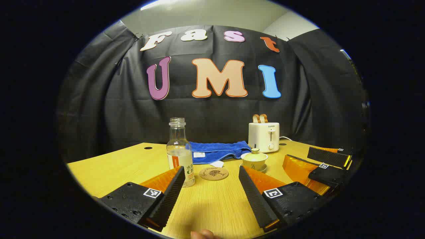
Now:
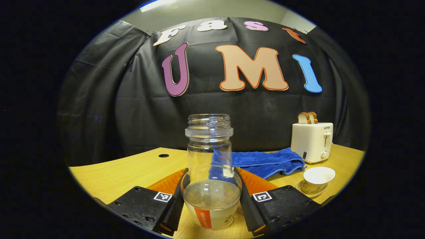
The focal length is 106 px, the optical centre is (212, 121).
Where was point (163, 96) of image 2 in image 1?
[147, 99]
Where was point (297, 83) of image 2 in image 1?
[257, 90]
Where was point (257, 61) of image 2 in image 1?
[223, 73]
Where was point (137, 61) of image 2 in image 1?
[125, 64]
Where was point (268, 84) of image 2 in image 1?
[230, 92]
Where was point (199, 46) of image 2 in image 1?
[179, 57]
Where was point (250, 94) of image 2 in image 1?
[215, 99]
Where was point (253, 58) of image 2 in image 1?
[220, 70]
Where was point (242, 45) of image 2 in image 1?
[215, 58]
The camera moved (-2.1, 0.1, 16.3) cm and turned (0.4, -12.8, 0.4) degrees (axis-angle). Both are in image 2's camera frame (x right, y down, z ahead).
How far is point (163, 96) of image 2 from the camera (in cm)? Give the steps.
Match in image 1: (147, 99)
Lens distortion: too large to triangulate
Depth ≈ 58.4 cm
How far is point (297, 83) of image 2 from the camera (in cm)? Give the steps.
Match in image 1: (257, 90)
Lens distortion: too large to triangulate
Depth ≈ 42.0 cm
